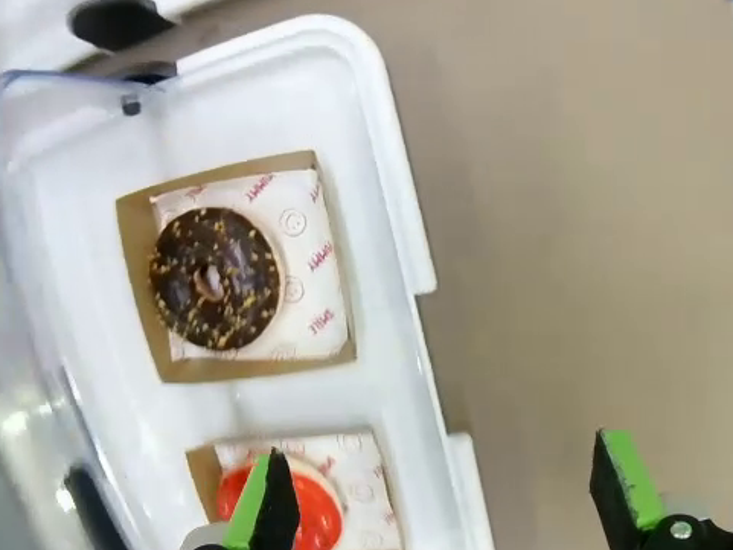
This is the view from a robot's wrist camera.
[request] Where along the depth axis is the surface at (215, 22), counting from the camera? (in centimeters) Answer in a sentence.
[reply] The surface at (215, 22) sits 34 centimeters from the camera.
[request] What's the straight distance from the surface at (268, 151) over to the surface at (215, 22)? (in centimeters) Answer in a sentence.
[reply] Measured in 3D, the distance from the surface at (268, 151) to the surface at (215, 22) is 10 centimeters.
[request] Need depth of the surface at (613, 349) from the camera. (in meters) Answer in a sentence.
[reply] The z-distance from the camera to the surface at (613, 349) is 0.34 meters.
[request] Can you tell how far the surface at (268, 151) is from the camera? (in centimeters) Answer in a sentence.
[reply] From the lens, the surface at (268, 151) is about 35 centimeters away.
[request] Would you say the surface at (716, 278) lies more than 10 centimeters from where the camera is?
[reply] yes
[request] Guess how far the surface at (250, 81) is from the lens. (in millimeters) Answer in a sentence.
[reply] The surface at (250, 81) lies at roughly 336 millimeters from the camera.
